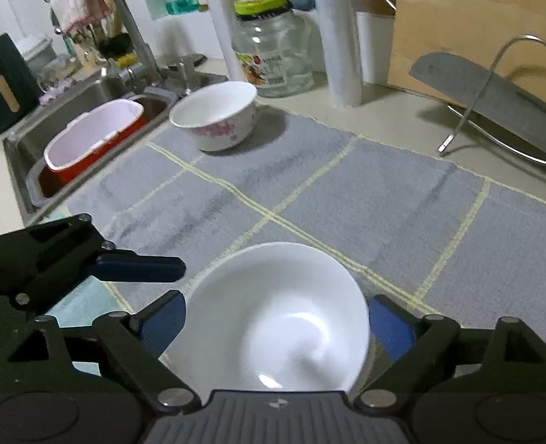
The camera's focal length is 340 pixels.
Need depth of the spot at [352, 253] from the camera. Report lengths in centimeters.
27.8

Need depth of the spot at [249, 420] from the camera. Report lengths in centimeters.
5.0

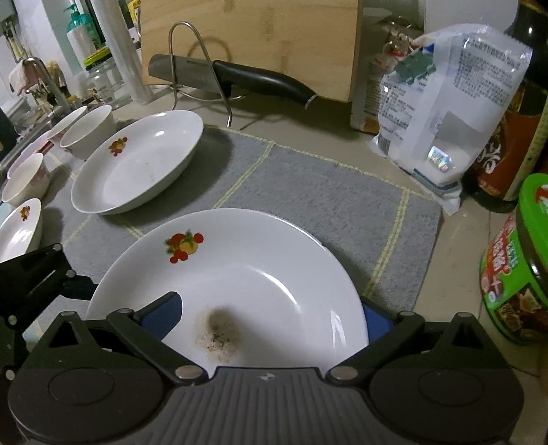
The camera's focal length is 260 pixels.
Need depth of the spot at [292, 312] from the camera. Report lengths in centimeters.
15.9

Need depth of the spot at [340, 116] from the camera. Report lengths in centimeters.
30.4

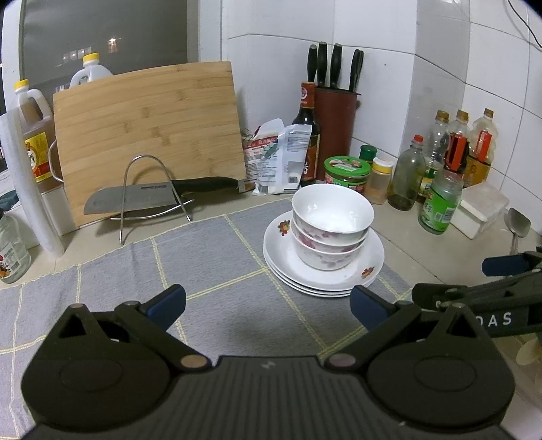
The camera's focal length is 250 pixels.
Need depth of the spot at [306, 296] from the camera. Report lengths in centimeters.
33.8

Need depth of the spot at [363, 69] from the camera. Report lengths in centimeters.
50.3

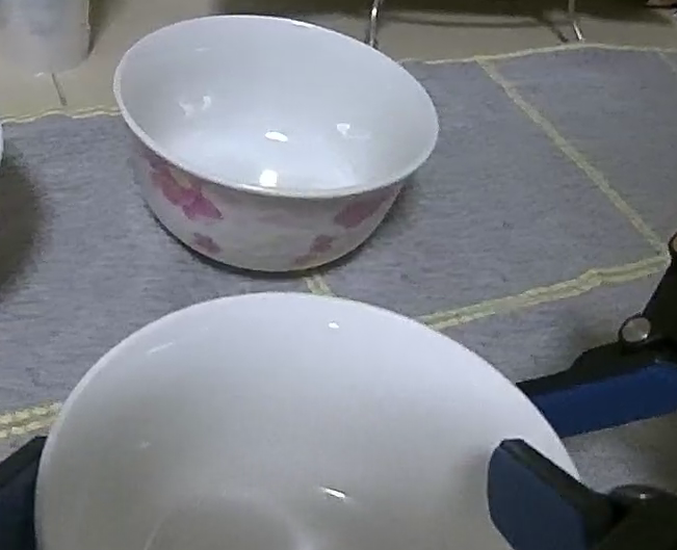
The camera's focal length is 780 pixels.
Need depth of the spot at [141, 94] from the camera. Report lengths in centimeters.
25.5

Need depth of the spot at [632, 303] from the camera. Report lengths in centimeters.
28.7

